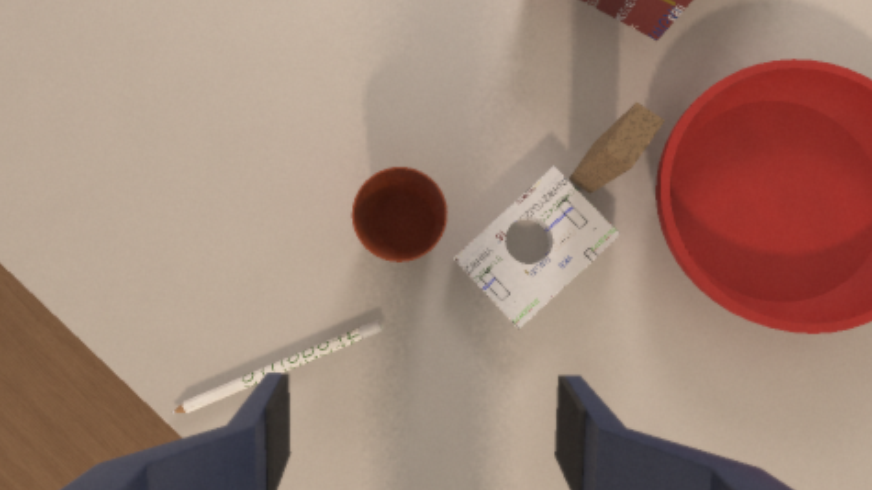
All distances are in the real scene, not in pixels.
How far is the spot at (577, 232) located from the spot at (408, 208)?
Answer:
about 98 mm
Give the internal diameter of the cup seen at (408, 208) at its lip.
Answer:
about 47 mm
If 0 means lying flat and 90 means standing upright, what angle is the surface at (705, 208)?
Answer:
about 0°
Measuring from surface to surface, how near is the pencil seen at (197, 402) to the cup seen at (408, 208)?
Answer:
about 40 mm
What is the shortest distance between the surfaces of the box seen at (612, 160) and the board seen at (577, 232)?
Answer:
about 4 mm
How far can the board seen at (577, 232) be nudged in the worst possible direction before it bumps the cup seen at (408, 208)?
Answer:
about 14 mm
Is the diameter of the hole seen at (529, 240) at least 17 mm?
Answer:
yes
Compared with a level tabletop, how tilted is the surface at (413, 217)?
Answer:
about 0°
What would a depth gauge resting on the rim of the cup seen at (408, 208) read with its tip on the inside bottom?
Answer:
about 49 mm
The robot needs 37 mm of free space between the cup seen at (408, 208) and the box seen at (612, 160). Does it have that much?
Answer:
yes
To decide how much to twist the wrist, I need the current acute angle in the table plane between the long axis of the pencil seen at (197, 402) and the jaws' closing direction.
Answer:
about 23°
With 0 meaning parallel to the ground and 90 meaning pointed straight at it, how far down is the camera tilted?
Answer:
about 86°
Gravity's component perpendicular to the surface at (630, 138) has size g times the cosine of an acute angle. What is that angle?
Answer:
about 0°
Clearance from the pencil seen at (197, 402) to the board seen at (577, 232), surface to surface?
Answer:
about 56 mm
